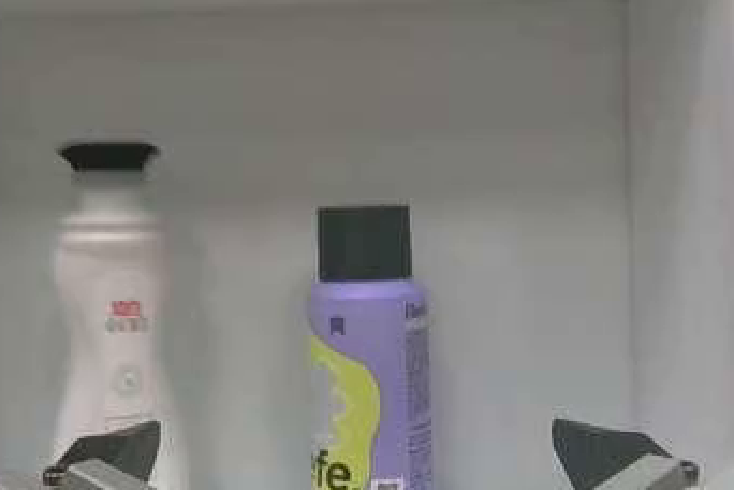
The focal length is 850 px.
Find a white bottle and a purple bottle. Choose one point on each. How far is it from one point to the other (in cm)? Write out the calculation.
White bottle: at (114, 325), depth ≈ 31.0 cm
Purple bottle: at (370, 364), depth ≈ 30.6 cm
Difference in the image plane ≈ 9.5 cm
Depth difference = 31.0 − 30.6 = 0.4 cm
Straight-line distance = √(difference in the image plane² + depth difference²) = √(9.5² + 0.4²) = 9.5 cm
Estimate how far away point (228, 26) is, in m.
0.359
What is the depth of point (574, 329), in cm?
35.3
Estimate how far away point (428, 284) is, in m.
0.358
